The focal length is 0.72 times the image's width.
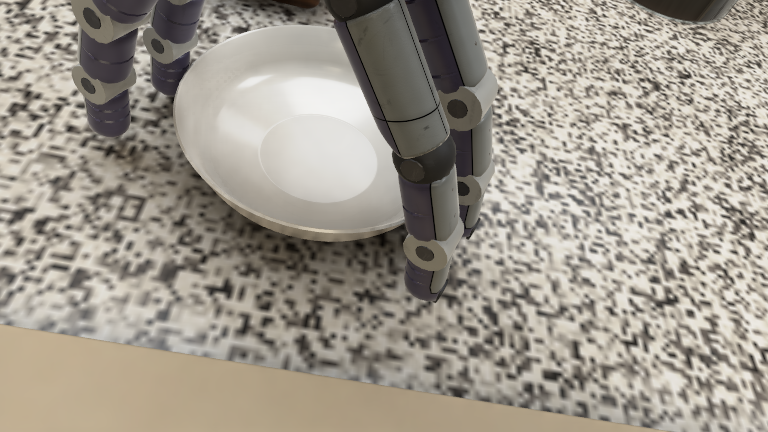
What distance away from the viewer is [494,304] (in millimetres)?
381

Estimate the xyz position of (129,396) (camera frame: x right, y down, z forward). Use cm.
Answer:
(-12.2, 8.7, 26.8)

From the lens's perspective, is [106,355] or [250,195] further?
[250,195]

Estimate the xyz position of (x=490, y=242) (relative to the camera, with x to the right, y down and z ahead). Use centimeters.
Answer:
(7.9, 2.0, 41.3)

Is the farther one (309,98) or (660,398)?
(309,98)

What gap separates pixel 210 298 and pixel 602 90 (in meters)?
0.43

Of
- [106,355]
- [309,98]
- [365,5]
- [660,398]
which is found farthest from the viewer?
[309,98]

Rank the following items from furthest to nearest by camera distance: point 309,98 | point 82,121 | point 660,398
1. point 309,98
2. point 82,121
3. point 660,398

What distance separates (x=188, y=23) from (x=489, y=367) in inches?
11.50

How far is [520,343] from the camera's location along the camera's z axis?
367 millimetres

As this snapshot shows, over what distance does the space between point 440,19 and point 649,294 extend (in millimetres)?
272

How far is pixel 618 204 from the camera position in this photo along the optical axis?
1.534 ft

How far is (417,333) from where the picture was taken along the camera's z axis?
1.165 ft

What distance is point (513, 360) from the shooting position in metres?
0.36

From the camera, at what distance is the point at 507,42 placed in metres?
0.58

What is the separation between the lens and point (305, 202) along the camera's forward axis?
38.9cm

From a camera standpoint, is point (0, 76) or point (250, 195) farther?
point (0, 76)

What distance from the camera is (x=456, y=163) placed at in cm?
32.2

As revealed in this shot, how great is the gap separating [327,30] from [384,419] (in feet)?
0.98

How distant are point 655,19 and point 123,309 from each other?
669mm

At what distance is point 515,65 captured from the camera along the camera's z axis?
55.7cm

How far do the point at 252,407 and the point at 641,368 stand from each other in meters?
0.26

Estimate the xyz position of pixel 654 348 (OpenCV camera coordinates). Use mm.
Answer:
(188, 92, 388)
